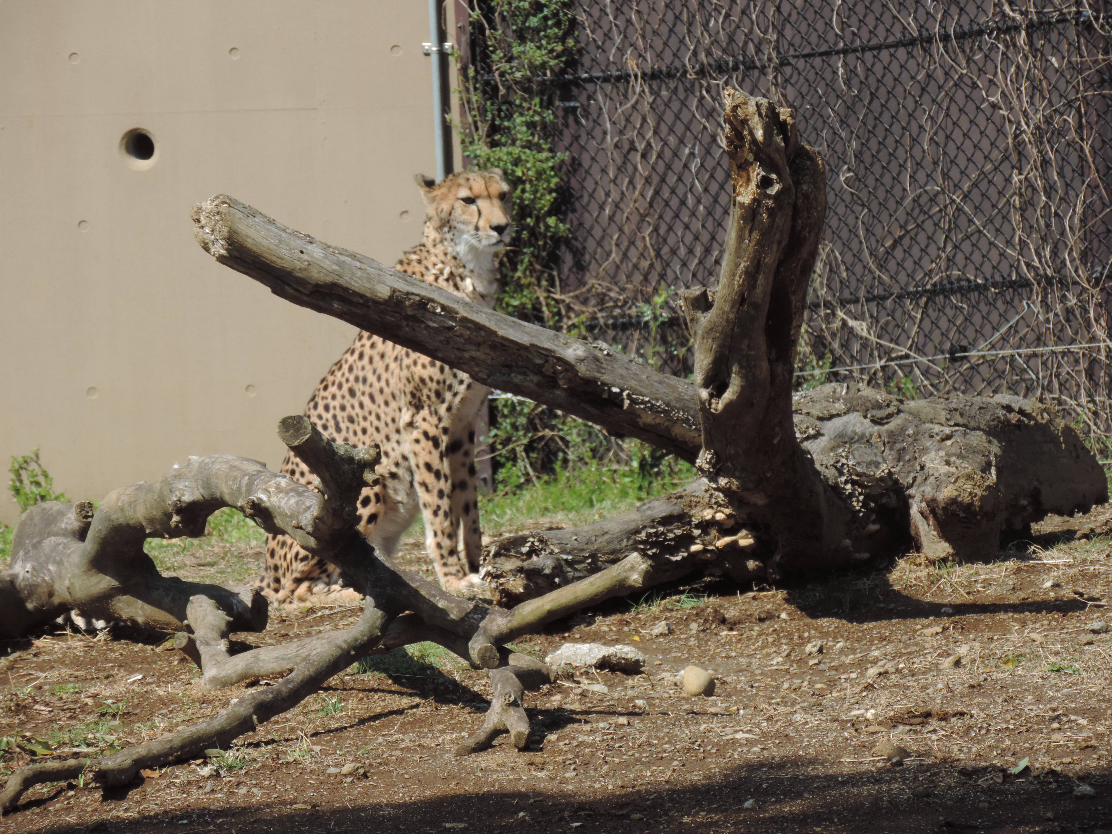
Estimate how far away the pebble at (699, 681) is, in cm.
2540.0
